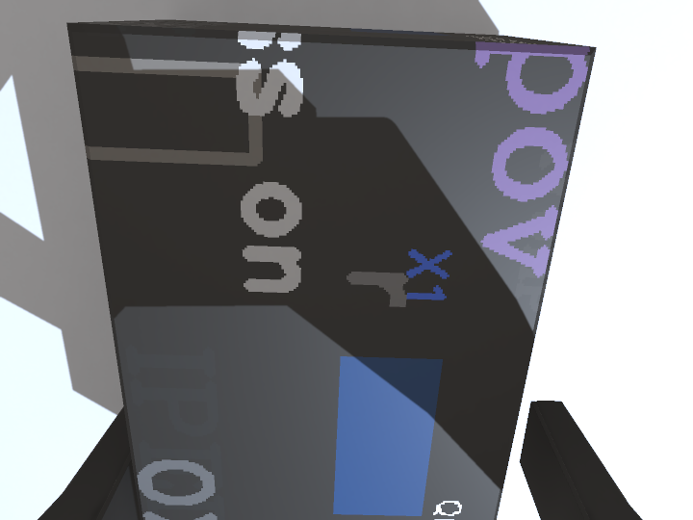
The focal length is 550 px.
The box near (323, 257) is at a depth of 6.7 centimeters.
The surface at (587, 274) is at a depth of 11.1 centimeters.
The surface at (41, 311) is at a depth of 11.3 centimeters.
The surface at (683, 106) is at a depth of 9.8 centimeters.
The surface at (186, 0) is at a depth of 9.0 centimeters.
